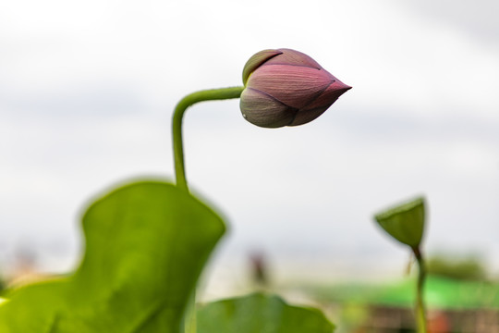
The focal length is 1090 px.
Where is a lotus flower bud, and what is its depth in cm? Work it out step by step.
Position in the image: (286, 89)
Edge pixels: (243, 90), (350, 87)
Span in the image = sqrt((350 - 243)^2 + (90 - 87)^2) = 107 px
Actual span: about 9.8 cm
Depth = focal length * actual span / span in the image = 1090 * 9.8 / 107 = 99.8 cm
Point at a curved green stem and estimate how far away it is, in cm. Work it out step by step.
Position in the image: (178, 124)
Edge pixels: (176, 185), (212, 89)
Span in the image = sqrt((212 - 176)^2 + (185 - 89)^2) = 103 px
Actual span: about 9.2 cm
Depth = focal length * actual span / span in the image = 1090 * 9.2 / 103 = 97.4 cm
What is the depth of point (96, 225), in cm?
80.6
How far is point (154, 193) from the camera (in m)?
0.783
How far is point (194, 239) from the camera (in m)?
0.778
